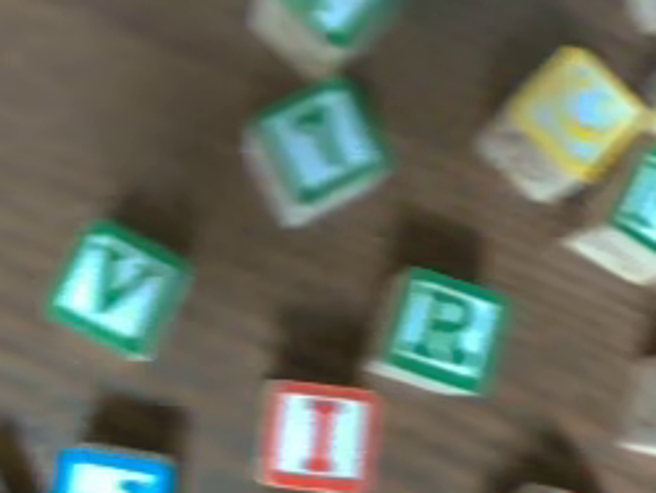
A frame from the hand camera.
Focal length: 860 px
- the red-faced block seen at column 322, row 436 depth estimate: 24.0 cm
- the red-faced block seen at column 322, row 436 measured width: 3.2 cm
